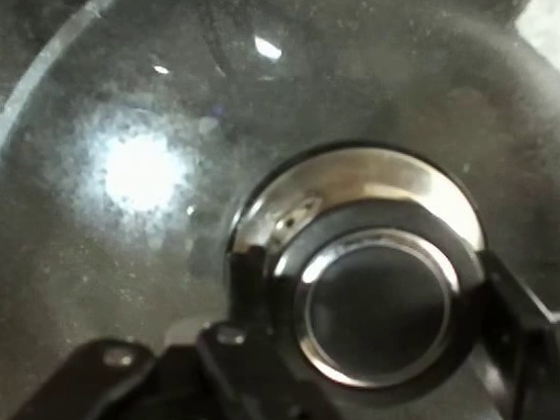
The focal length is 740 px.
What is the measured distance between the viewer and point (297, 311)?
0.154 metres

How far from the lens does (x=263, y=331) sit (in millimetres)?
136

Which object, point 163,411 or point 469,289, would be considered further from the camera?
point 469,289

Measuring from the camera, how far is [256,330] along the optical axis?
13.0 cm

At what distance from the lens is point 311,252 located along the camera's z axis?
0.154 metres

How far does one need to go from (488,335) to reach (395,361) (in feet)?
0.065

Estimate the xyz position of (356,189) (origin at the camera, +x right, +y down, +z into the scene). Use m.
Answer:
(0.017, -0.004, 0.164)

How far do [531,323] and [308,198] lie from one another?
0.053m

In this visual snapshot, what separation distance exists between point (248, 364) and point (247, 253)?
0.166 feet

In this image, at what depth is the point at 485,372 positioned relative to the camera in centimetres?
15.8

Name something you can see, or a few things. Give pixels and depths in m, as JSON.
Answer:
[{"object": "knob", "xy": [379, 309], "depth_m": 0.155}]

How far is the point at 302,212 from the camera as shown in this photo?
0.161m

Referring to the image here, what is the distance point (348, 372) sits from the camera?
15.6 cm

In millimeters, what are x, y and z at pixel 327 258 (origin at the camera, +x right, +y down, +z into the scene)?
(10, 10, 154)

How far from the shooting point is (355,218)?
156mm

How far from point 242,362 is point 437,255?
56mm
